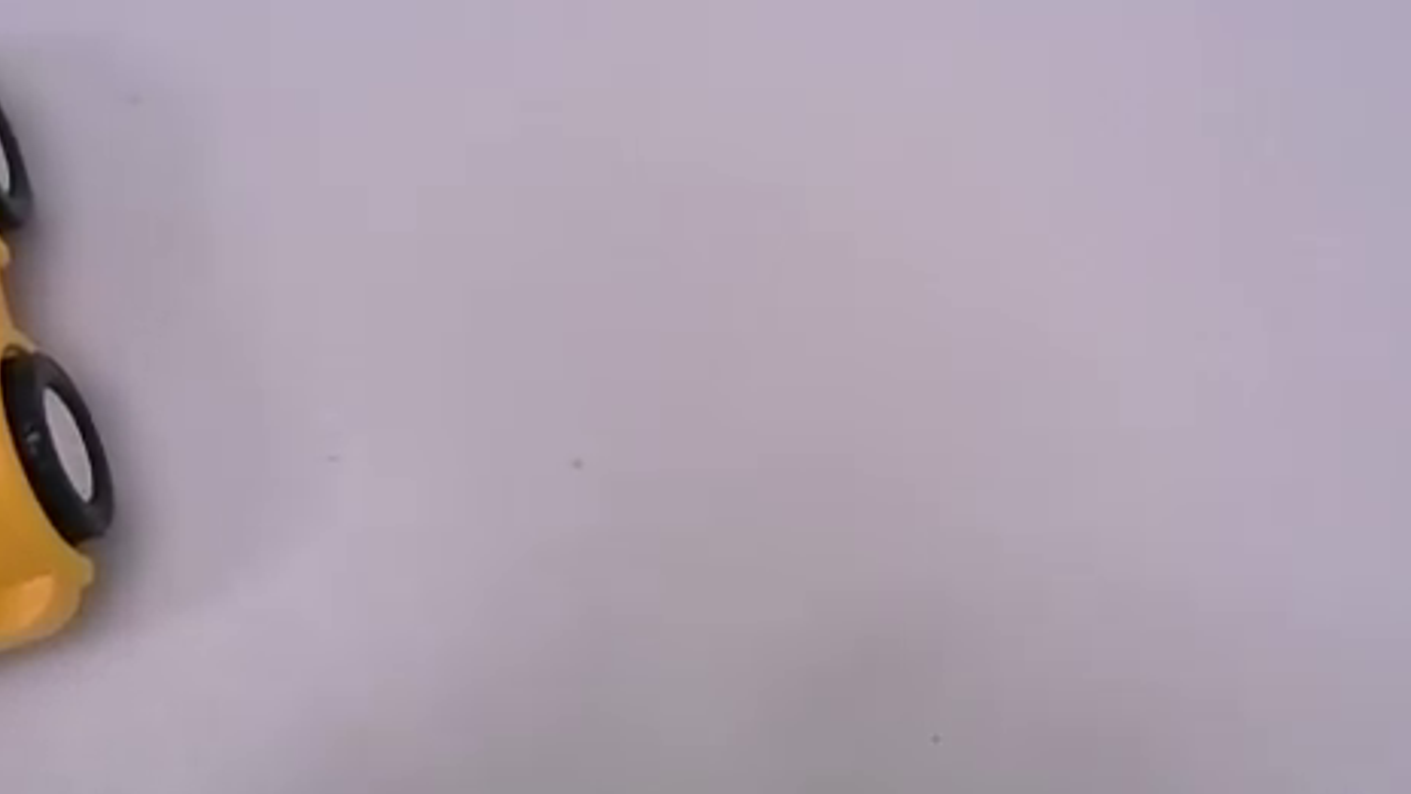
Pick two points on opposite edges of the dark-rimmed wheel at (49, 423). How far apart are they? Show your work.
True span ≈ 2.5 cm
Edges: (20, 350), (94, 537)
Span in the image = √((94 − 20)² + (537 − 350)²) = 201 px
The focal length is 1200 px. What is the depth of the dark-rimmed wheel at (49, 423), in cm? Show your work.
Depth = focal length × true span / span in the image = 1200 × 2.5 / 201 = 14.9 cm
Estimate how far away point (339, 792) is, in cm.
16.7
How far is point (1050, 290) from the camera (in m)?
0.204
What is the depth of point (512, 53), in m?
0.198
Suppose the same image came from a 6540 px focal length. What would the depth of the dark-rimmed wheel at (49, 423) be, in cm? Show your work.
Depth = focal length × true span / span in the image = 6540 × 2.5 / 201 = 81.3 cm
